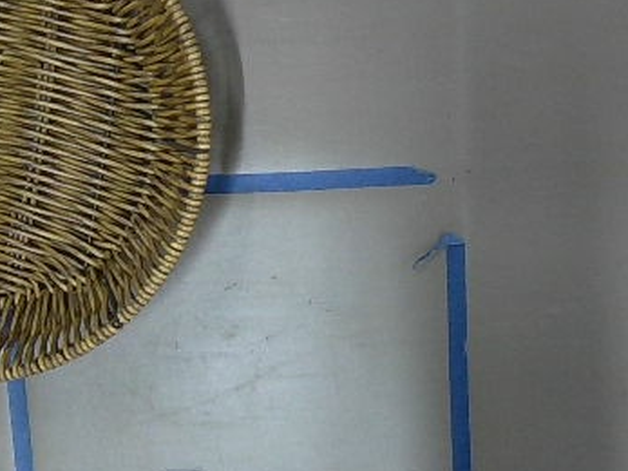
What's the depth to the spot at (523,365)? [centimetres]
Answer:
around 43.6 centimetres
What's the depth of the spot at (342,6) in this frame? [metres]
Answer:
around 0.421 metres
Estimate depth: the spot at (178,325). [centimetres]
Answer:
around 45.1 centimetres
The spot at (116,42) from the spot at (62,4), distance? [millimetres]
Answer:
around 32 millimetres
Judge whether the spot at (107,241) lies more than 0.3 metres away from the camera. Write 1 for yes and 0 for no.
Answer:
1
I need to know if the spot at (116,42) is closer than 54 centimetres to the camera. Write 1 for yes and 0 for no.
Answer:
1
